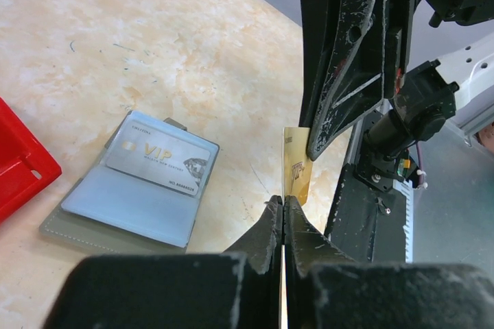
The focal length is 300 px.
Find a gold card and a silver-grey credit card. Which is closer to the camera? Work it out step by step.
Gold card: at (298, 164), depth ≈ 18.4 cm
Silver-grey credit card: at (154, 157), depth ≈ 29.0 cm
Compare the depths: 18.4 < 29.0
Closer to the camera: gold card
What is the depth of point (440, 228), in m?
0.470
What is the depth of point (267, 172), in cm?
36.9
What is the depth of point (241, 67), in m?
0.462
